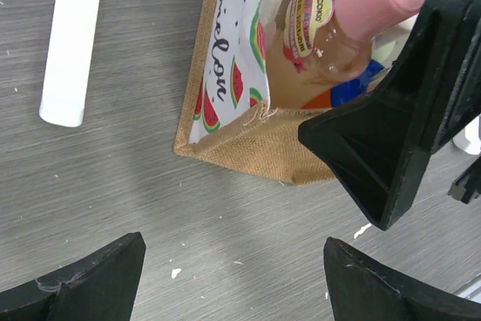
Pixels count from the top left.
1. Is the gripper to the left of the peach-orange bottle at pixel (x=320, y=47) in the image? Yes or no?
Yes.
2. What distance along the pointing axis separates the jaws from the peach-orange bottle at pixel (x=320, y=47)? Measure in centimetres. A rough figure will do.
The peach-orange bottle at pixel (x=320, y=47): 9 centimetres.
